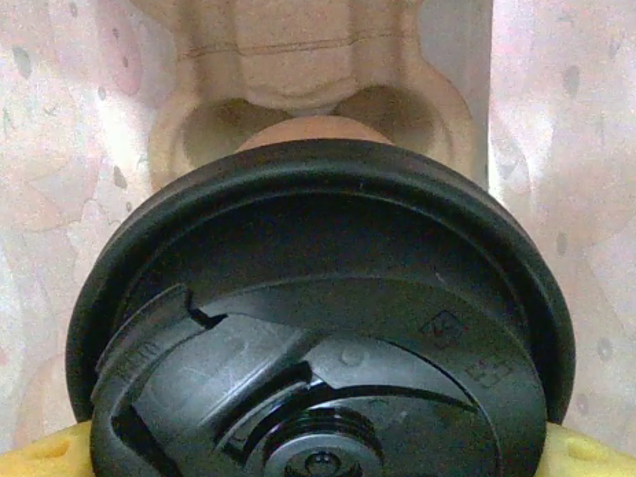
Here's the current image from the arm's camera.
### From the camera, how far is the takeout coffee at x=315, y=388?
The takeout coffee at x=315, y=388 sits about 7.3 cm away.

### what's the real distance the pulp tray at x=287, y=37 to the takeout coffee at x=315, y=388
Best guess: 12.2 cm.

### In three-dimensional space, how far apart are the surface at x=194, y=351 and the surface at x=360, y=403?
It comes to 2.4 cm.

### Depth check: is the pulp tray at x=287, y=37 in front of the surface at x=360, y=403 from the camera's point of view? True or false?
False.

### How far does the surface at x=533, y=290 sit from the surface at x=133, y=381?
roughly 6.2 cm

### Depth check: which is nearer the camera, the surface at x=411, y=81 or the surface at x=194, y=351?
The surface at x=194, y=351 is nearer.

